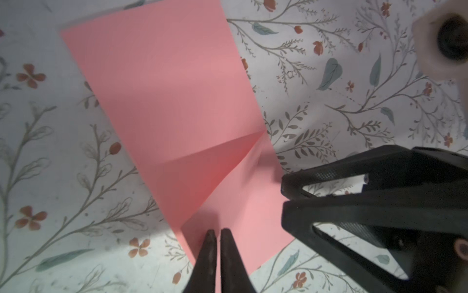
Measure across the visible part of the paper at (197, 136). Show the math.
Actual size ≈ 9.8 cm
Edge pixels: (133, 160), (260, 113)
Apparent size = √((260 − 133)² + (160 − 113)²) = 135 px
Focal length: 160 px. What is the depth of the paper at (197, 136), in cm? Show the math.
Distance from the camera = focal length × actual size ÷ apparent size = 160 × 9.8 ÷ 135 = 11.6 cm
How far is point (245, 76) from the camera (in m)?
0.13
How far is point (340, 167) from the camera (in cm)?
11.2
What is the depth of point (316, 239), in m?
0.09
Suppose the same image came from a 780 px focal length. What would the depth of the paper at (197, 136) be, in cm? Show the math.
Distance from the camera = focal length × actual size ÷ apparent size = 780 × 9.8 ÷ 135 = 56.6 cm
